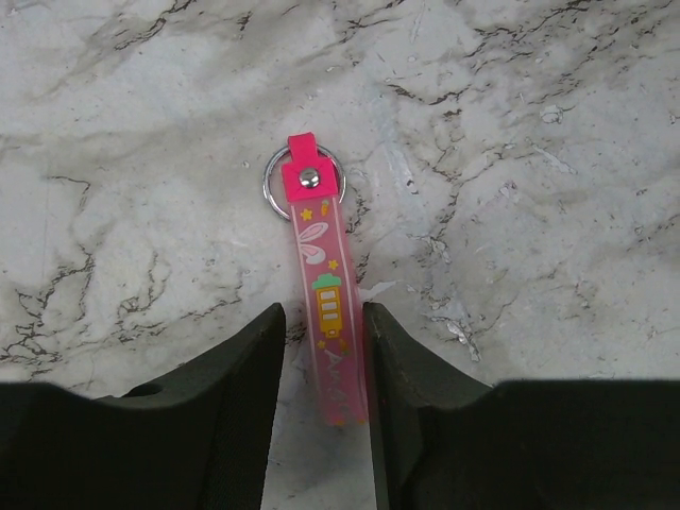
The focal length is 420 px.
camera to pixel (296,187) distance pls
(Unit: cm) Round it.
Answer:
15
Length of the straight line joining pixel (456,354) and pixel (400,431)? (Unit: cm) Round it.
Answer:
10
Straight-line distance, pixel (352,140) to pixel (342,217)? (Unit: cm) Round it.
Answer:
3
